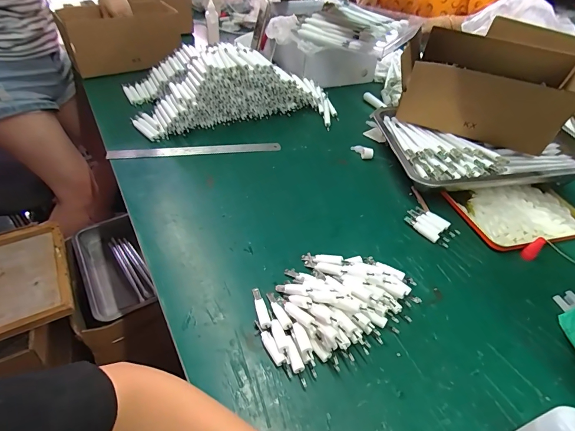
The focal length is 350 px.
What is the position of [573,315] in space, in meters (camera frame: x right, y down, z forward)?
(0.360, 0.126, 0.438)

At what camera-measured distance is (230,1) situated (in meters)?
1.42

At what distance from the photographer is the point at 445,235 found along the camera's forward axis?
21.59 inches

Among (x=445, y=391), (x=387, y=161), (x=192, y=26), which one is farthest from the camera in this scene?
(x=192, y=26)

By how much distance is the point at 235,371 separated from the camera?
384 millimetres

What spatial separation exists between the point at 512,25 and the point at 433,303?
69.5 cm

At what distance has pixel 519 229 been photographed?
1.847 ft

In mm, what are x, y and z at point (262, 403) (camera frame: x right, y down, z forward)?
(-26, 195, 362)

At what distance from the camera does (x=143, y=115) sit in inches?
29.94

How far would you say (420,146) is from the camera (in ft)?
2.12

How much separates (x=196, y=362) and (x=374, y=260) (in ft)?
0.89

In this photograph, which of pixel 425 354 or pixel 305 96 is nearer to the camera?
pixel 425 354

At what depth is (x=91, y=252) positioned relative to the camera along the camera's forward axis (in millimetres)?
1064

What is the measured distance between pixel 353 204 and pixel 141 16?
2.588 feet

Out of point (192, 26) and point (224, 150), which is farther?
point (192, 26)

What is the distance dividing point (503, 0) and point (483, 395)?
0.95 meters

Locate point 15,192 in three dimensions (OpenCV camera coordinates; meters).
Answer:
(-0.881, -0.073, 1.125)

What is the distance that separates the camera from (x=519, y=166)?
623 mm

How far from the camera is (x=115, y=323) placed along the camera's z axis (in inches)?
32.77

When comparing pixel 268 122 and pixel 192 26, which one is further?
pixel 192 26

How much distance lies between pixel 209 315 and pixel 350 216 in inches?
10.96

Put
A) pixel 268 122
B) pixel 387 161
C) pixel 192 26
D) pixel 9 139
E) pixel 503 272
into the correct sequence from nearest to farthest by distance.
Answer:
pixel 503 272 → pixel 387 161 → pixel 268 122 → pixel 9 139 → pixel 192 26

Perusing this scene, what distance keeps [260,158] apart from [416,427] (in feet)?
1.65
